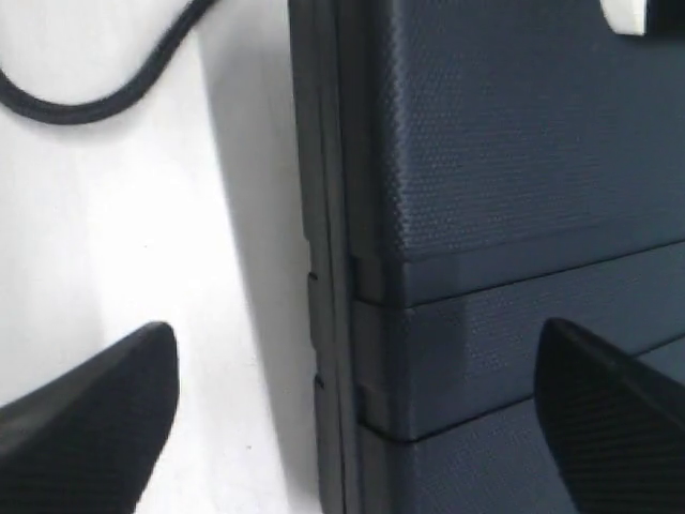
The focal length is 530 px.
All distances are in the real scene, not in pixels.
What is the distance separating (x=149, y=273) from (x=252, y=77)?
0.092m

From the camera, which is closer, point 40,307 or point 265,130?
point 40,307

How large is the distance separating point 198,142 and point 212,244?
0.132ft

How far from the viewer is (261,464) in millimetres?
200

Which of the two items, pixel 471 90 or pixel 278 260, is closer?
pixel 471 90

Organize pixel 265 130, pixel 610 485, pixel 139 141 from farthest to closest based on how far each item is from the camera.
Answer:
1. pixel 265 130
2. pixel 139 141
3. pixel 610 485

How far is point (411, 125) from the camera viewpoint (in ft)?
0.402

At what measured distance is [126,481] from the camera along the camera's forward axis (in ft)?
0.275

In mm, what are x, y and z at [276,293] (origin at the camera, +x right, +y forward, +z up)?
(-26, 212, -24)

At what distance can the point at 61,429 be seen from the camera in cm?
7.3

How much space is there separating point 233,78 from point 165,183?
0.177 ft

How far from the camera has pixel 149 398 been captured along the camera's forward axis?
0.303ft

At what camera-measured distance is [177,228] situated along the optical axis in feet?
0.648

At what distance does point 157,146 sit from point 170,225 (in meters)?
0.030

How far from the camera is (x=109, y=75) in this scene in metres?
0.194

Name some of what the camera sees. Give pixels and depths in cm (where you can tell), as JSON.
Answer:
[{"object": "black cord", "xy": [84, 112]}, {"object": "black case", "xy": [514, 161], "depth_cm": 13.9}]

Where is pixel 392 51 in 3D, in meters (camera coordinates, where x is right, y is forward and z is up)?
(0.012, 0.121, 0.042)

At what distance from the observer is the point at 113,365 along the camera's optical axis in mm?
92
